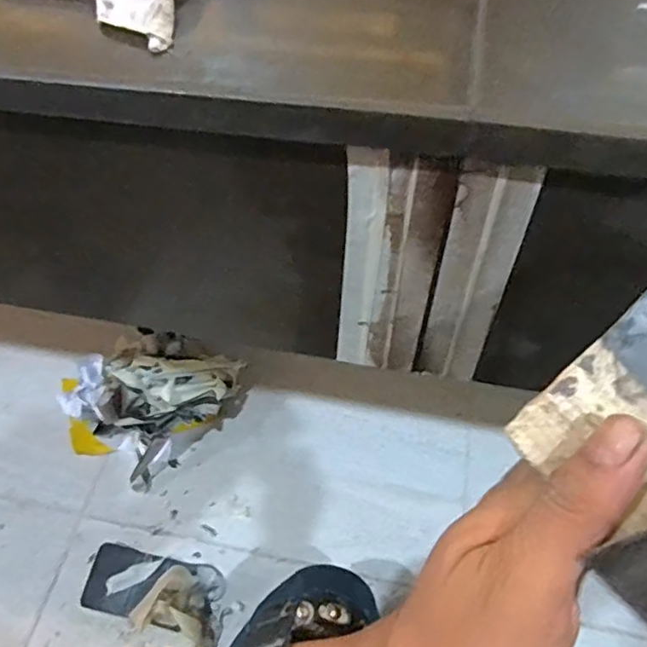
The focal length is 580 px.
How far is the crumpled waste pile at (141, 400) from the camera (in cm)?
100.4
